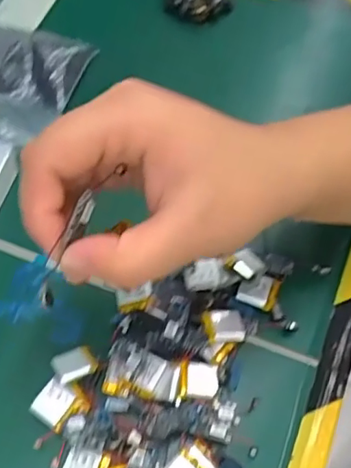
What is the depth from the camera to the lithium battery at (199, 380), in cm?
30.3
